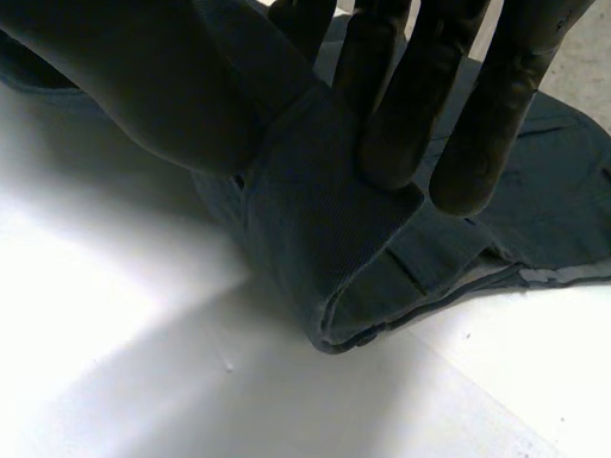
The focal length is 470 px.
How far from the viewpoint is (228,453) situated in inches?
7.50

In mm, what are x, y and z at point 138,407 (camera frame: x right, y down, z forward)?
(-67, 72, 194)

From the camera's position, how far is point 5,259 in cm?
22.2

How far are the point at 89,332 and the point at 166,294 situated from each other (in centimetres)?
3.7

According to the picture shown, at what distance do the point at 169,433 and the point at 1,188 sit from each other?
0.529 ft

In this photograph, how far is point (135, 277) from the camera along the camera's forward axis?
23.3 centimetres

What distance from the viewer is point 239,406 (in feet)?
0.67

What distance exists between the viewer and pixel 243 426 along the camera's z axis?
0.656 feet

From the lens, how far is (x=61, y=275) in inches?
8.78

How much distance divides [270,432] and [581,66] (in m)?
0.62

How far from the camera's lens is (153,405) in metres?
0.20

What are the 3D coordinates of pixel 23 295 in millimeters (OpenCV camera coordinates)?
(-125, 29, 212)

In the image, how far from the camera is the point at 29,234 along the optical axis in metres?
0.23

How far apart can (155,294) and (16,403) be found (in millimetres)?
69

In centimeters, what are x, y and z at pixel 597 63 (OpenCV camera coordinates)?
(37.6, -21.3, 58.0)

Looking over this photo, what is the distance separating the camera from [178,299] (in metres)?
0.23
